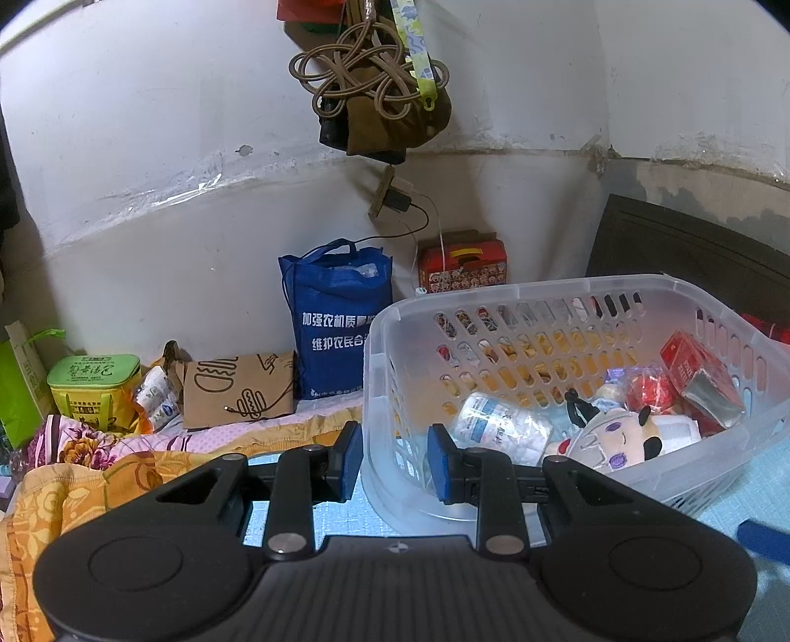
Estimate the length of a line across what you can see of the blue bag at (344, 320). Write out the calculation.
True size ~ 36.8 cm
Opposite edges: (332, 242), (356, 389)
Size in the image = sqrt((356 - 332)**2 + (389 - 242)**2) = 149 px
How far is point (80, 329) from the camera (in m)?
0.740
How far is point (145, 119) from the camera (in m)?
0.592
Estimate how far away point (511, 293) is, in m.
0.267
